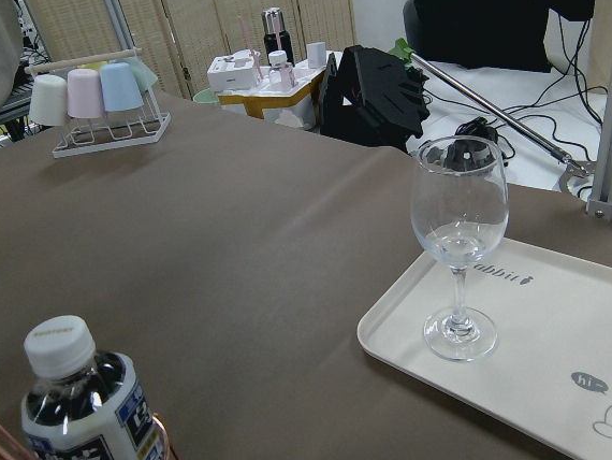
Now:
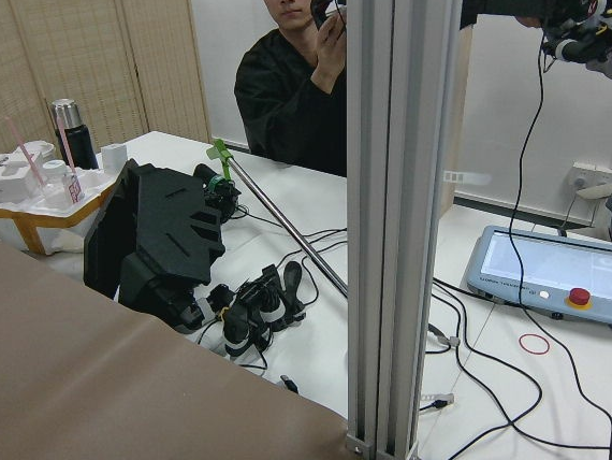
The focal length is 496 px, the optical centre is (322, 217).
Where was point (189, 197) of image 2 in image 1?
[395, 71]
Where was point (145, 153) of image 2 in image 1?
hidden
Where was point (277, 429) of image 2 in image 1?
[520, 205]
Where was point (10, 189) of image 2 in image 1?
[241, 78]
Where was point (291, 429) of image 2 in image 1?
[533, 205]
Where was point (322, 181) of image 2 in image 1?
[499, 74]
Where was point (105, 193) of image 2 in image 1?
[317, 79]
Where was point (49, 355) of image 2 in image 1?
[313, 172]
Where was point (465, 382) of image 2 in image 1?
out of view
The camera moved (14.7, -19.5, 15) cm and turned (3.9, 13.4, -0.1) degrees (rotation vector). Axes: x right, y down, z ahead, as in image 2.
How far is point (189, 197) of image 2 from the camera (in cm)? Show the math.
In image 1: (395, 71)
Lens distortion: small
Without the rotation = (395, 71) rotated by (-3.9, -13.4, 0.1) degrees = (278, 108)
Parallax in x = 278 - 189 = 89 px
Pixels from centre = 278 - 322 = -44 px
Depth = (focal length × move right - pixels from centre × move ahead) / parallax = (496 × 14.7 - (-44) × 15) / 89 = (7291.2 - (-660)) / 89 = 7951.2 / 89 = 89.3 cm
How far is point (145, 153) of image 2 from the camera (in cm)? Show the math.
In image 1: hidden, so can't triangulate
Depth by eye ≈ 143.4 cm
